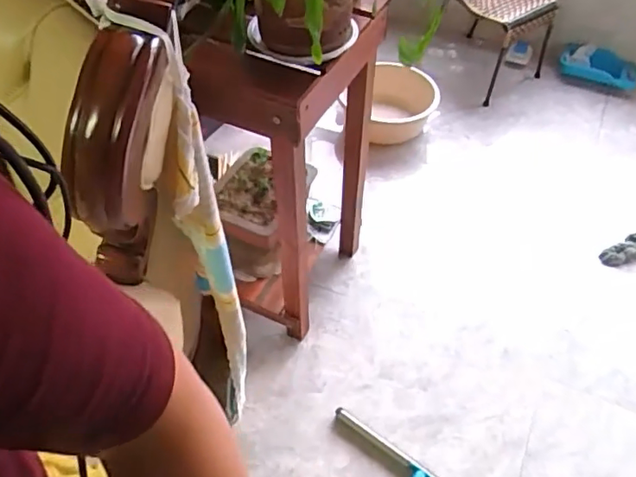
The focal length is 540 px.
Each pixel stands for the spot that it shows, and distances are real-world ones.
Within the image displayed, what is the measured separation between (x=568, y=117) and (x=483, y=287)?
89.8 centimetres

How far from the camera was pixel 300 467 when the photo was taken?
49.03 inches

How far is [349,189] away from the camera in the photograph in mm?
1581

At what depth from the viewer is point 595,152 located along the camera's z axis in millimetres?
2004

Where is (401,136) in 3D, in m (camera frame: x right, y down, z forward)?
(0.294, -0.358, 1.904)

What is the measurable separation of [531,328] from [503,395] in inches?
9.80

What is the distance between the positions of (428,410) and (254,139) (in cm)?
117.1

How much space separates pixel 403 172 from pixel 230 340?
3.662ft

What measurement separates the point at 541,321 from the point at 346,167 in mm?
712

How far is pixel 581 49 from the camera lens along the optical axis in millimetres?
2315

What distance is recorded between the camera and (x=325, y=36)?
88.3 cm

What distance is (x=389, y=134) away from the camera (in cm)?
189.8

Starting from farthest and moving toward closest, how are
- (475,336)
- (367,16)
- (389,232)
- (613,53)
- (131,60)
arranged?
(613,53)
(389,232)
(475,336)
(367,16)
(131,60)

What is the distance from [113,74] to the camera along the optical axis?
0.517m

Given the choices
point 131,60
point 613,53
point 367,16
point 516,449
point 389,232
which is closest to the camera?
point 131,60

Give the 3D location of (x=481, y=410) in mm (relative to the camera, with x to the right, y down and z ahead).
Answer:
(404, 425, 1329)

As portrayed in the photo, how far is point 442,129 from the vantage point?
207.7cm

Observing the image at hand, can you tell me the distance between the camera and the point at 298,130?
910mm

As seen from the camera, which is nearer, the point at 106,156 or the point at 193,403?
the point at 193,403

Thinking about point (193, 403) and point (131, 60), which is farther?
point (131, 60)

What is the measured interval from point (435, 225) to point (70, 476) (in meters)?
1.557

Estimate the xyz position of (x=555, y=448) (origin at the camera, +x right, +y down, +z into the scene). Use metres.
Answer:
(0.567, 0.503, 1.285)

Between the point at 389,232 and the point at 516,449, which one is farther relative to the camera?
the point at 389,232
